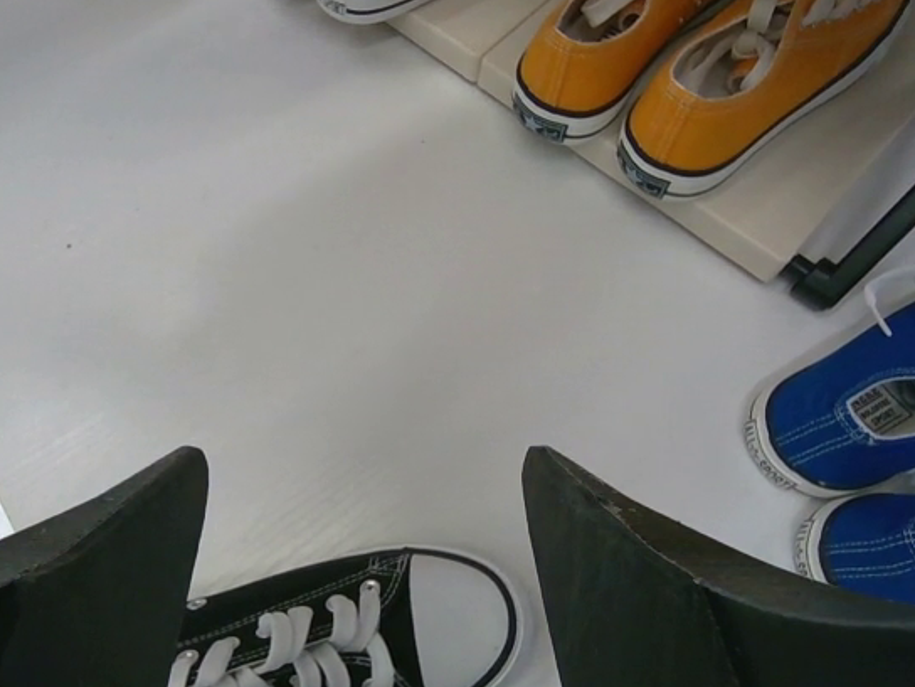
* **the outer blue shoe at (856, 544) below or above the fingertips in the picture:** below
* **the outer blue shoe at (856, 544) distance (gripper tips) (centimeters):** 27.5
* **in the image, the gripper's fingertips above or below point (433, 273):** below
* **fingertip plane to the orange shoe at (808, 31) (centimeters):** 28.7
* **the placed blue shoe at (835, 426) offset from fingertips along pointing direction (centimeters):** 9.4
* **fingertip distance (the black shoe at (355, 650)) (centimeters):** 16.7
